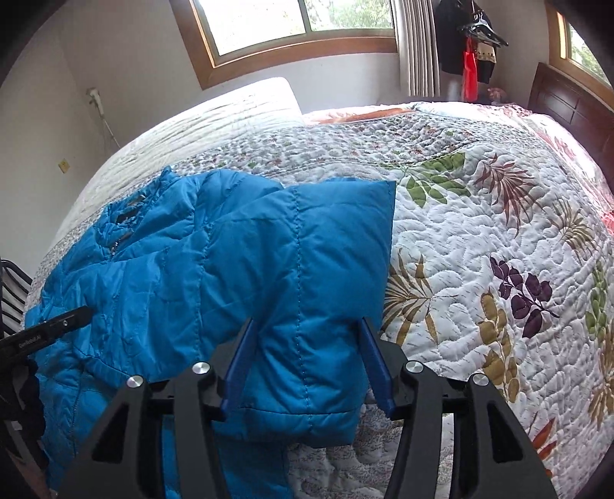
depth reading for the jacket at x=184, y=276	0.141m
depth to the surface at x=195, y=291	0.133m
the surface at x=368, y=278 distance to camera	0.122m
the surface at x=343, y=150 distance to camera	0.281m
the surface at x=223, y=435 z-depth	0.100m
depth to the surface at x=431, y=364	0.117m
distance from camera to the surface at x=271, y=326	0.117m
